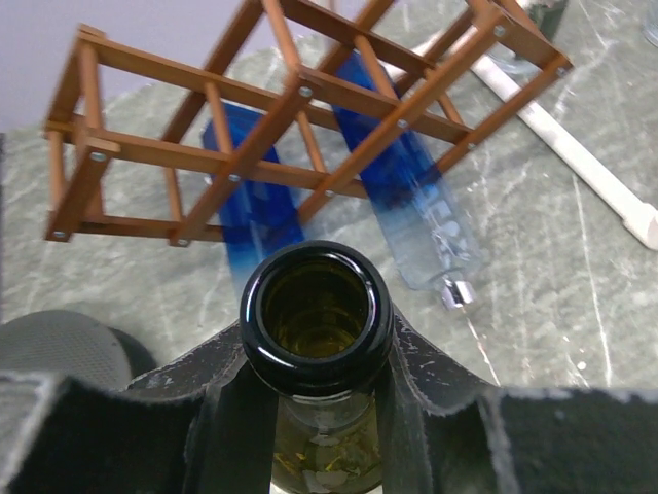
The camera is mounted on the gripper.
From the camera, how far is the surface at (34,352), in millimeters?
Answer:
I'd say 442 millimeters.
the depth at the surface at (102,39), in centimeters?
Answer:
Roughly 37.3 centimeters from the viewpoint.
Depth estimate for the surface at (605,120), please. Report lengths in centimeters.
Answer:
54.2 centimeters.
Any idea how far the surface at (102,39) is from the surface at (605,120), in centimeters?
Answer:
The distance is about 56.2 centimeters.
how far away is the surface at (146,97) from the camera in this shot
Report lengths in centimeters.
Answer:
Depth: 66.2 centimeters.
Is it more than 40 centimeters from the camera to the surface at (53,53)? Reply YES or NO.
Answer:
YES.
